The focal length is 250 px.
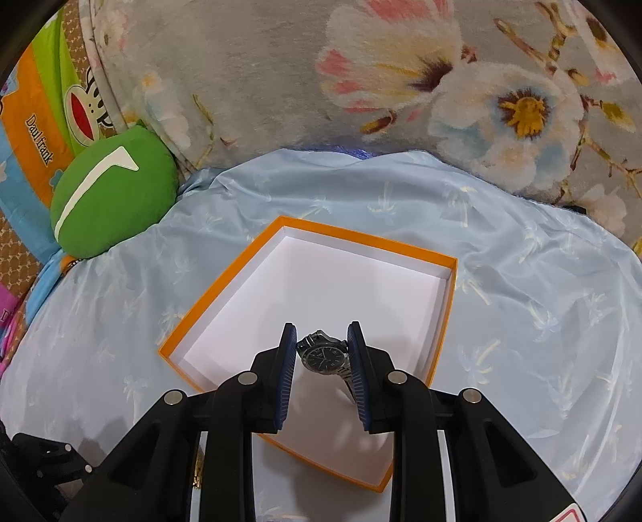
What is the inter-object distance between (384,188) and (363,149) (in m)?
0.10

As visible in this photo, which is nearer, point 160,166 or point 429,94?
point 429,94

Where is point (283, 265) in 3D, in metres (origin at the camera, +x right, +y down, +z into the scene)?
(-0.044, -0.005, 0.277)

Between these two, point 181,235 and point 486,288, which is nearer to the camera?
point 486,288

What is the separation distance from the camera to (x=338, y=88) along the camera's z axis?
10.03 inches

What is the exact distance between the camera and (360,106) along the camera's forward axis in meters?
0.27

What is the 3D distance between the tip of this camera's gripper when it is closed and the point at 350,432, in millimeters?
87

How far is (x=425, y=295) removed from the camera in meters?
0.23

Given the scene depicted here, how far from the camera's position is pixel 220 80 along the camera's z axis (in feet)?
0.90

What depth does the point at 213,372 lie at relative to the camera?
19.6 cm

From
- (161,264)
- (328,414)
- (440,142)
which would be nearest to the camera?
(328,414)

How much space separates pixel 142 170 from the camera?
0.38 m

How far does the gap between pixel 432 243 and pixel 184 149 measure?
490 mm

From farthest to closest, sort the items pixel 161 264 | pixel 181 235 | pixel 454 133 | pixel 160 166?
pixel 160 166 → pixel 181 235 → pixel 161 264 → pixel 454 133

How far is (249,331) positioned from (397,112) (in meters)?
0.31

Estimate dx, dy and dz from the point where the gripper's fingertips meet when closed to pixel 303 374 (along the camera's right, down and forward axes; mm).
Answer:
(-17, 48, 60)

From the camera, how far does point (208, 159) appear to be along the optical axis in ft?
1.40

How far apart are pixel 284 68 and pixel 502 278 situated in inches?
14.32

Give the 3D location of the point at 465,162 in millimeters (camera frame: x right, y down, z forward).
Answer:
(194, -146, 275)

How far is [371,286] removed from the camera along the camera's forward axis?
24.2cm

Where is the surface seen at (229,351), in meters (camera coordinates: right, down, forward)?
(-0.086, 0.075, 0.209)

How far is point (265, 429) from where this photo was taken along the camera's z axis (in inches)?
2.64

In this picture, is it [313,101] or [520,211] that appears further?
[313,101]

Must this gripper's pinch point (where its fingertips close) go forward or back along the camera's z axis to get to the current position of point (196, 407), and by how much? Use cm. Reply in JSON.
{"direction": "back", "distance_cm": 6.0}

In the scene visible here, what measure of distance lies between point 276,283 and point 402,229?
148 mm

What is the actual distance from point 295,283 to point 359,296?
68mm

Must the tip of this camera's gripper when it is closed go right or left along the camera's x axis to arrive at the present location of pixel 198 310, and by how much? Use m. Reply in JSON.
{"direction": "left", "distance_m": 0.119}
